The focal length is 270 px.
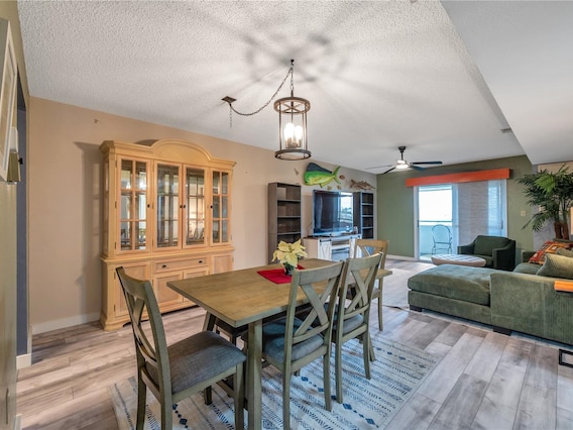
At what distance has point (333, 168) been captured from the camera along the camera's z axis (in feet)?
20.5

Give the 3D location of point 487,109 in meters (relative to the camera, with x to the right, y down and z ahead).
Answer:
(2.31, -1.21, 3.00)

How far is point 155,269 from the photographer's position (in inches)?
130

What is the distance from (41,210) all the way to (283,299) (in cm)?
291

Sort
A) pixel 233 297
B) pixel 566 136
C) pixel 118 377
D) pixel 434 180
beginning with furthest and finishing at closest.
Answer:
1. pixel 434 180
2. pixel 566 136
3. pixel 118 377
4. pixel 233 297

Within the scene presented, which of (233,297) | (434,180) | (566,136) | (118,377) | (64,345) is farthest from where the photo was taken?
(434,180)

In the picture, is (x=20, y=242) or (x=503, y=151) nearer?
(x=20, y=242)

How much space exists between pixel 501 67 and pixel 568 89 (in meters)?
0.84

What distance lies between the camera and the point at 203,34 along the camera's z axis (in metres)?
1.91

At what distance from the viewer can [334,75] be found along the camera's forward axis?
2371 mm

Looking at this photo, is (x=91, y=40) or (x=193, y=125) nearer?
(x=91, y=40)

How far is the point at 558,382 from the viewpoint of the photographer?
1879 mm

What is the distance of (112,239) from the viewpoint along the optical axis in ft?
10.1

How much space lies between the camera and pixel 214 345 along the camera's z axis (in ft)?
5.26

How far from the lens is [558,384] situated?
1860 mm

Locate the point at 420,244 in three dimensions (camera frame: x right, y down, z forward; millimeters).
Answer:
(3509, 779, 6944)

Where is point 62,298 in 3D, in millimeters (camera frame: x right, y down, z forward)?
(-2404, 896, 3069)

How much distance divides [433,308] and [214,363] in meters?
2.76

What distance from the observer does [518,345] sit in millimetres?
2412

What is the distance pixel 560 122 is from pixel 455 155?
252 cm

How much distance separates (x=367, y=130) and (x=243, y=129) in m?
1.78

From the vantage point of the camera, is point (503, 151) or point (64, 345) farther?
point (503, 151)

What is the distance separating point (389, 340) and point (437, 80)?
248 centimetres
